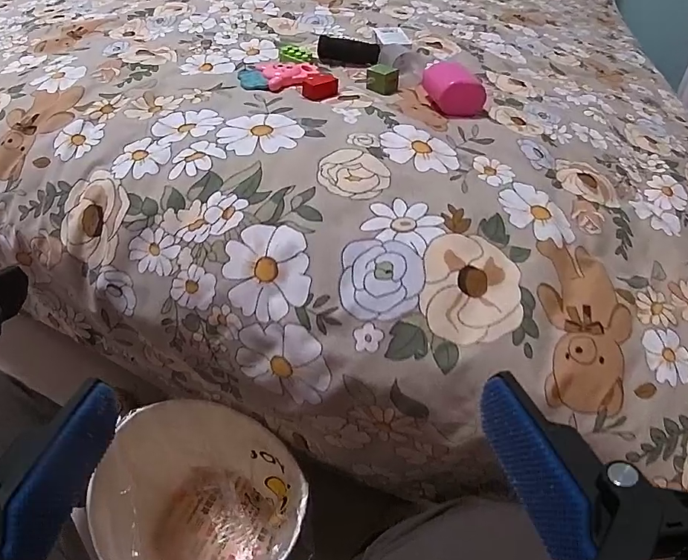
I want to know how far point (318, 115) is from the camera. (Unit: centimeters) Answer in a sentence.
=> From the look of it, point (318, 115) is 45.9cm from the camera.
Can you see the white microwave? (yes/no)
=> No
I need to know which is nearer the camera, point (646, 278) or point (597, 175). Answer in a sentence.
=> Point (646, 278) and point (597, 175) differ in depth, and the closer of them is point (646, 278).
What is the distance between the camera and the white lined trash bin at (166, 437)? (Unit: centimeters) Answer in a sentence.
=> The distance from the camera to the white lined trash bin at (166, 437) is 53.9cm.
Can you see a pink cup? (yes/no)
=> Yes
